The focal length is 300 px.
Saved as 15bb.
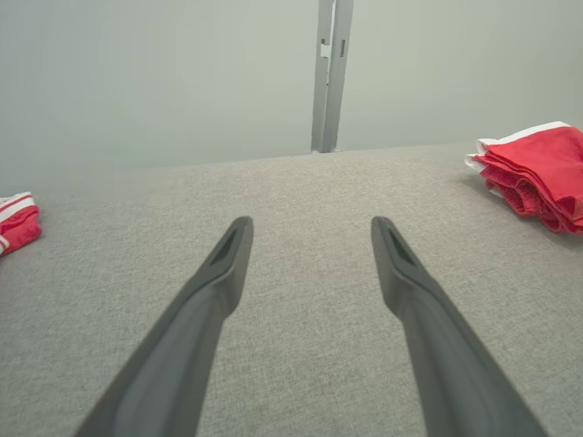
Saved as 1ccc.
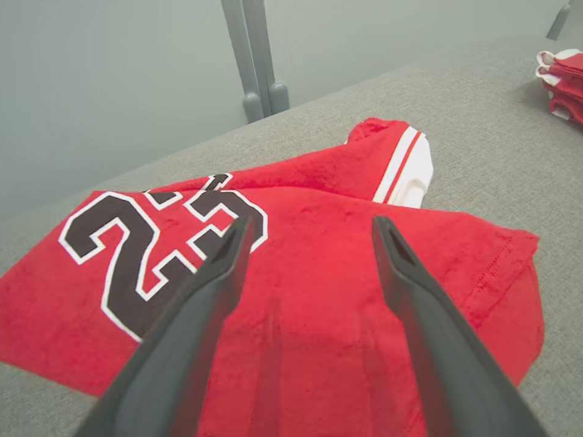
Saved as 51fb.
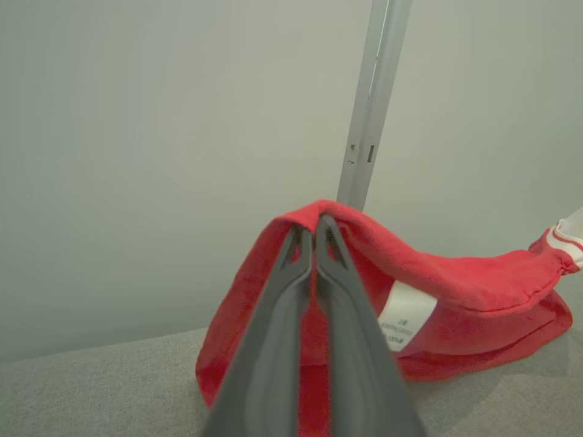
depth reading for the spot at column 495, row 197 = 75.3 cm
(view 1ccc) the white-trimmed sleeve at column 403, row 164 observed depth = 22.9 cm
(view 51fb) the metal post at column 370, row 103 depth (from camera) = 53.9 cm
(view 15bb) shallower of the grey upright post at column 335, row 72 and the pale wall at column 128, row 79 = the pale wall
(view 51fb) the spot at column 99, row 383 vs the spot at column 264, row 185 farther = the spot at column 264, row 185
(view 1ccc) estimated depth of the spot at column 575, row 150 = 28.6 cm
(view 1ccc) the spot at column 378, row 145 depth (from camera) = 22.8 cm
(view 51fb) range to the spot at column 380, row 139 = 57.5 cm
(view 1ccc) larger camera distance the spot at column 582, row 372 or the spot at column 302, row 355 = the spot at column 582, row 372
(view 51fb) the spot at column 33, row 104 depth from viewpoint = 37.7 cm
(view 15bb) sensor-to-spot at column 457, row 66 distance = 75.2 cm
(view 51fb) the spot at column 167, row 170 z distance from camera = 46.7 cm
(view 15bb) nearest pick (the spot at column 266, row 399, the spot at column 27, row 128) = the spot at column 266, row 399
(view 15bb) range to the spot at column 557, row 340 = 20.6 cm
